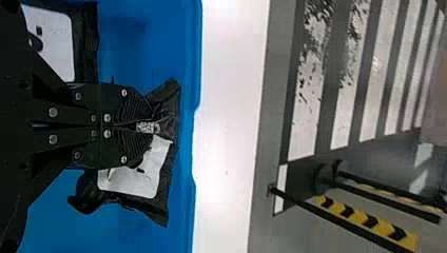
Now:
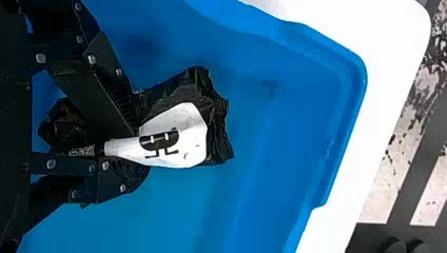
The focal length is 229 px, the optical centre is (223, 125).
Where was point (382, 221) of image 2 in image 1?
[310, 153]
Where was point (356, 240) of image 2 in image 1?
[295, 174]
